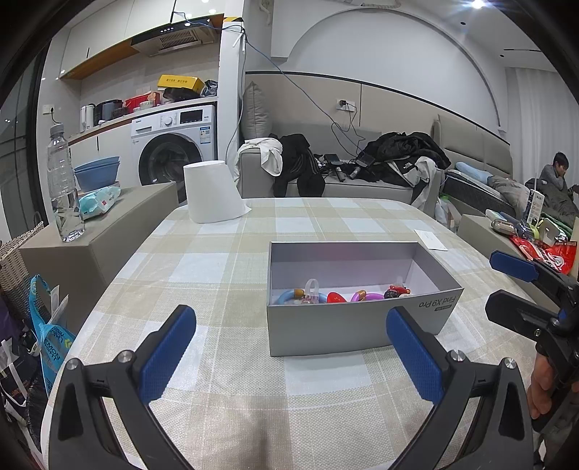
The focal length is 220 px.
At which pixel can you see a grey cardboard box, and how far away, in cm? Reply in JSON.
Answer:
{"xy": [347, 325], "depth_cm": 16.2}

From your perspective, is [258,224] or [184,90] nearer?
[258,224]

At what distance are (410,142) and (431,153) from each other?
0.168 metres

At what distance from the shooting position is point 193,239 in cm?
37.1

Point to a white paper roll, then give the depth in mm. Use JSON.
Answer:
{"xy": [214, 193], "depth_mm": 417}

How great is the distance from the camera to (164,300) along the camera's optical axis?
230 millimetres

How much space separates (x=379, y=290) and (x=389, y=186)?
4.003 feet

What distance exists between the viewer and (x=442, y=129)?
159.1 cm

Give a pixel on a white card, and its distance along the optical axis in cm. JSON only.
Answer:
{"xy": [431, 239], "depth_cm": 39.6}

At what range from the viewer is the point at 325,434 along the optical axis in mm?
114

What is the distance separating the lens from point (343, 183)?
3.978 feet

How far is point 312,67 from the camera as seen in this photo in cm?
144.3

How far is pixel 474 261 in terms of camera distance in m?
0.321

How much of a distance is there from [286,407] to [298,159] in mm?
1326

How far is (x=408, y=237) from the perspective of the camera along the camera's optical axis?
40.2cm

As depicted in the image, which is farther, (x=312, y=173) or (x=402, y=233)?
(x=312, y=173)

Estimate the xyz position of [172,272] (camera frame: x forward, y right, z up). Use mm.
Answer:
(280, -163, -36)

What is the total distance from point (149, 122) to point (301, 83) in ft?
4.022

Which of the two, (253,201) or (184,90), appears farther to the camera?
(184,90)

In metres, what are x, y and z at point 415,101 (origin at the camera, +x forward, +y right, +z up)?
(1.572, 1.233, 1.420)

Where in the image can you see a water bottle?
[65,184]
